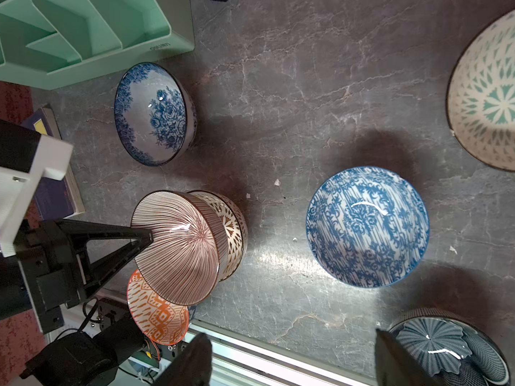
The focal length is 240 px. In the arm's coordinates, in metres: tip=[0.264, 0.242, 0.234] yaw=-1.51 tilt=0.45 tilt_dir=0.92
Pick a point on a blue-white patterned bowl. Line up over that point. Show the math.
Blue-white patterned bowl: pixel (366, 220)
Spot straight below the gripper: (351, 224)
Error right in the image ≈ 0.017 m
Error up in the image ≈ 0.006 m
Image right, in the arm's axes = (cos(yaw), sin(yaw)) = (cos(-1.51), sin(-1.51)) = (0.061, -0.998)
Image up, in the arm's axes = (-sin(yaw), cos(yaw)) = (0.998, 0.061)
Move = error right × image right + error up × image up = 0.017 × (0.061, -0.998) + 0.006 × (0.998, 0.061) = (0.007, -0.017) m
Target = tip + move = (0.264, 0.242) + (0.007, -0.017) = (0.271, 0.225) m
Distance to move = √(0.007² + (-0.017)²) = 0.018 m
Lined up to begin with (within 0.02 m)? 0.018 < 0.02, so yes
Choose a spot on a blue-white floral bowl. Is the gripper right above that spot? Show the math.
Blue-white floral bowl: pixel (156, 122)
Spot straight below the gripper: (351, 224)
Error right in the image ≈ -0.281 m
Error up in the image ≈ 0.121 m
Image right, in the arm's axes = (cos(yaw), sin(yaw)) = (cos(-1.51), sin(-1.51)) = (0.061, -0.998)
Image up, in the arm's axes = (-sin(yaw), cos(yaw)) = (0.998, 0.061)
Move = error right × image right + error up × image up = -0.281 × (0.061, -0.998) + 0.121 × (0.998, 0.061) = (0.104, 0.288) m
Target = tip + move = (0.264, 0.242) + (0.104, 0.288) = (0.368, 0.530) m
Distance to move = √(0.104² + 0.288²) = 0.306 m
Lined up (within 0.02 m)? 0.306 ≥ 0.02, so no
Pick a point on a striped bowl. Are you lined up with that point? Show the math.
Striped bowl: pixel (182, 263)
Spot straight below the gripper: (351, 224)
Error right in the image ≈ -0.186 m
Error up in the image ≈ -0.045 m
Image right, in the arm's axes = (cos(yaw), sin(yaw)) = (cos(-1.51), sin(-1.51)) = (0.061, -0.998)
Image up, in the arm's axes = (-sin(yaw), cos(yaw)) = (0.998, 0.061)
Move = error right × image right + error up × image up = -0.186 × (0.061, -0.998) + (-0.045) × (0.998, 0.061) = (-0.056, 0.183) m
Target = tip + move = (0.264, 0.242) + (-0.056, 0.183) = (0.208, 0.425) m
Distance to move = √((-0.056)² + 0.183²) = 0.191 m
Lined up (within 0.02 m)? 0.191 ≥ 0.02, so no
